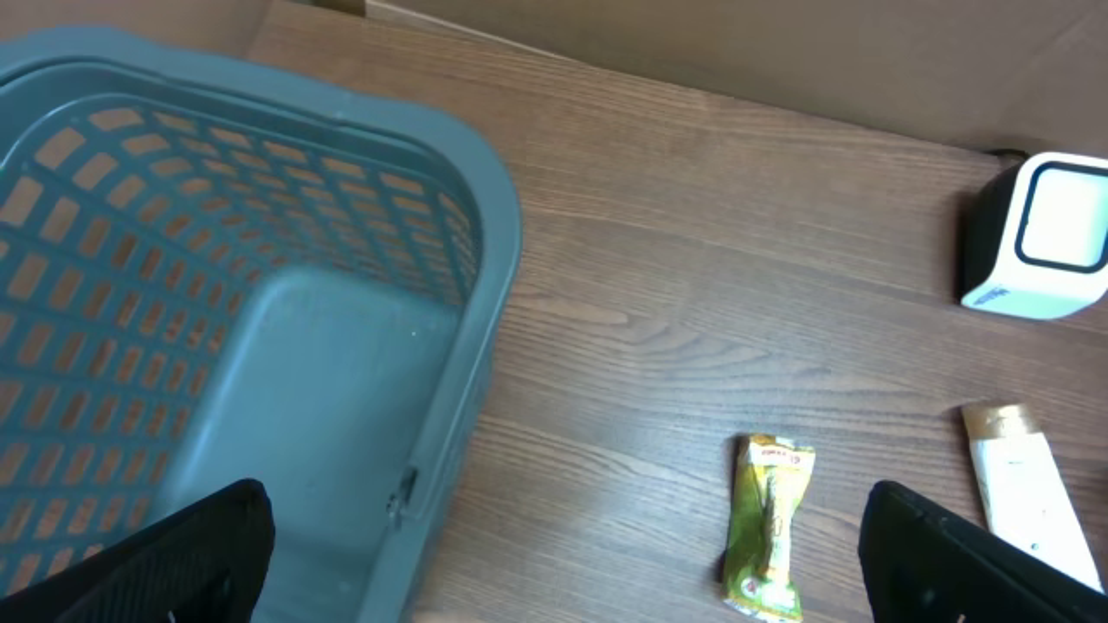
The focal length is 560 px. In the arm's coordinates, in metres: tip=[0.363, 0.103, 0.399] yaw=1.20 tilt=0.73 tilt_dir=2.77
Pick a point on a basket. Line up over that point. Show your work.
Basket: pixel (260, 218)
Spot straight below the gripper: (555, 479)
Offset right in the image ≈ -0.225 m
Offset up in the image ≈ 0.188 m
Image right, in the arm's axes = (cos(yaw), sin(yaw)) = (cos(1.20), sin(1.20)) = (0.362, 0.932)
Image up, in the arm's axes = (-sin(yaw), cos(yaw)) = (-0.932, 0.362)
Move = offset right * image right + offset up * image up = -0.225 * (0.362, 0.932) + 0.188 * (-0.932, 0.362) = (-0.257, -0.142) m
Target = tip + move = (0.363, 0.103) + (-0.257, -0.142) = (0.106, -0.039) m
Distance to move = sqrt((-0.257)^2 + (-0.142)^2) = 0.294 m
Lined up already (within 0.02 m)? 0.294 >= 0.02, so no
